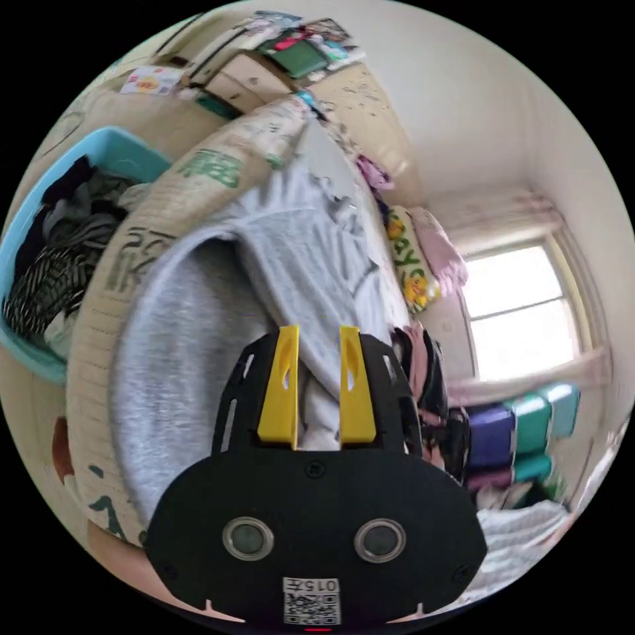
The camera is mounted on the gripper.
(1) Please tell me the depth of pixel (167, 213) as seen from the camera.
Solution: I'd estimate 153 mm.
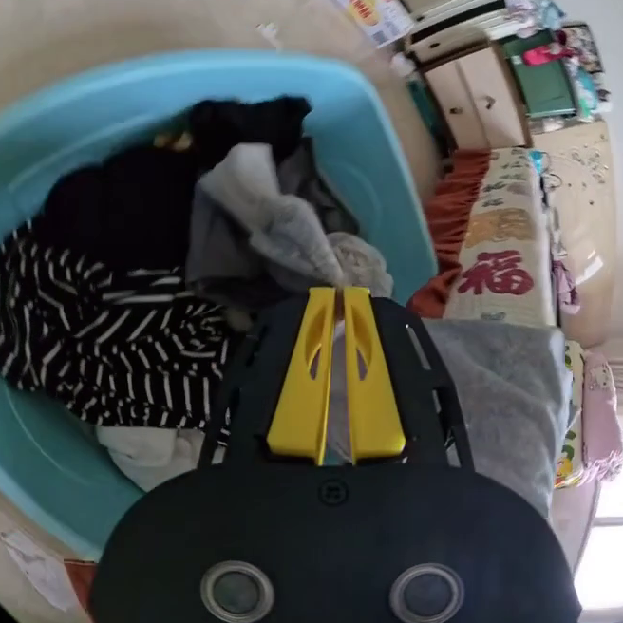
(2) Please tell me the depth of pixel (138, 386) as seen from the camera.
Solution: I'd estimate 278 mm.
